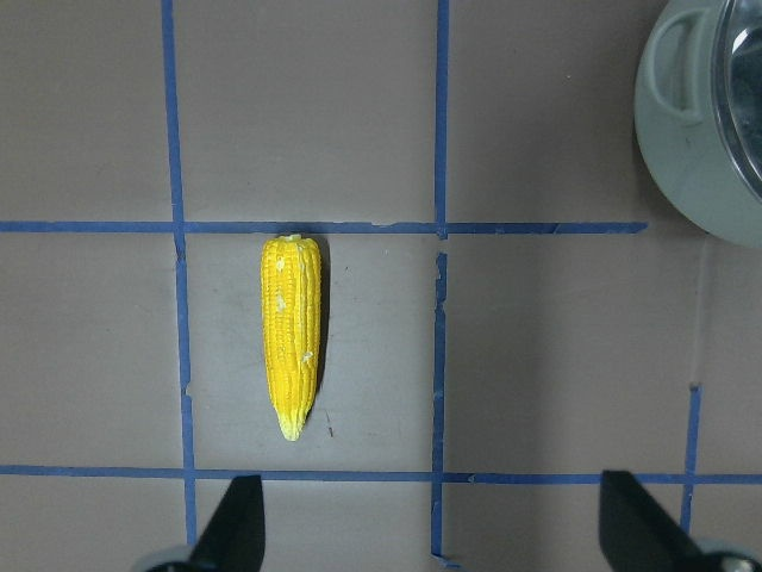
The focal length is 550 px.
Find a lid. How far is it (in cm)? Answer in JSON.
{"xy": [739, 35], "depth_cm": 36.7}
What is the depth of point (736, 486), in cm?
52.3
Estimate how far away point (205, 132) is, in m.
0.488
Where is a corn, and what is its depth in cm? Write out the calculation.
Position in the image: (289, 274)
Edges: (290, 236), (290, 440)
Span in pixels = 440 - 236 = 204 px
Actual span: about 18.4 cm
Distance from the camera = focal length * actual span / span in pixels = 550 * 18.4 / 204 = 49.6 cm
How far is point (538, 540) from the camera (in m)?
0.535
